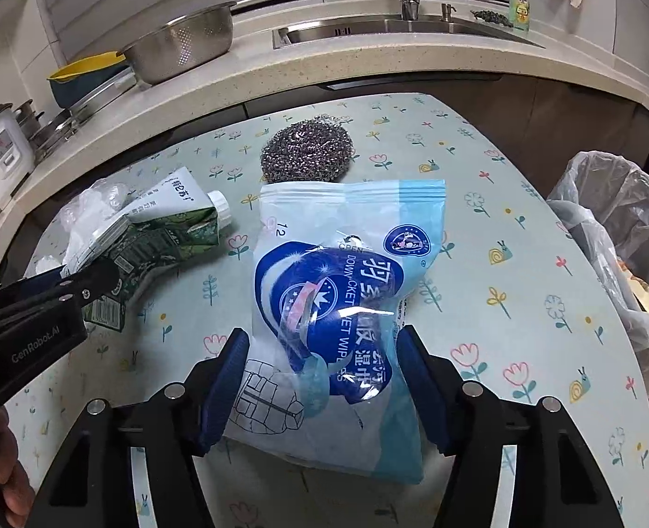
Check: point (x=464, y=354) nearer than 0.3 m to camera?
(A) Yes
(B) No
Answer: A
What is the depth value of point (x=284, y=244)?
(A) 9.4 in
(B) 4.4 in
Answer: B
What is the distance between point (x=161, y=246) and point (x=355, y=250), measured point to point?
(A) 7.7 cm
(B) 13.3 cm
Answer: B
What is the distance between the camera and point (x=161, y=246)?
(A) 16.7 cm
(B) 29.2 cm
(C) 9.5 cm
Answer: A
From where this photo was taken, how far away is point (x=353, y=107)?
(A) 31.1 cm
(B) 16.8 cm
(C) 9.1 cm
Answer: A
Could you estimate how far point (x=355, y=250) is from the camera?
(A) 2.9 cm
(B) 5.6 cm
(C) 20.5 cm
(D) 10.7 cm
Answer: D
